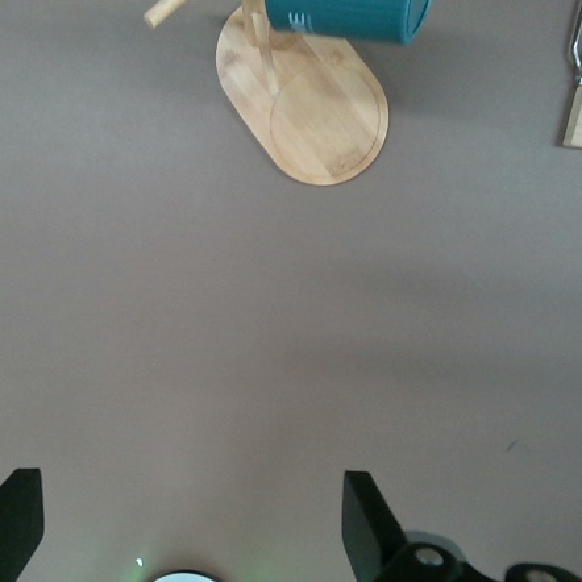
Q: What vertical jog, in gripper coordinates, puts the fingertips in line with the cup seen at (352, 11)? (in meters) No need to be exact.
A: 0.24 m up
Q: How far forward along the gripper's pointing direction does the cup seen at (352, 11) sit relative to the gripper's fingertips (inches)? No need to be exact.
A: roughly 7 in
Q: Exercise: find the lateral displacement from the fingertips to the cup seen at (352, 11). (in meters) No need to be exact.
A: 0.09 m right
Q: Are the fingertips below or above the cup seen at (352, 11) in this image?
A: below
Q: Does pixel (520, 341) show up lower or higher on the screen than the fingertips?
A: higher
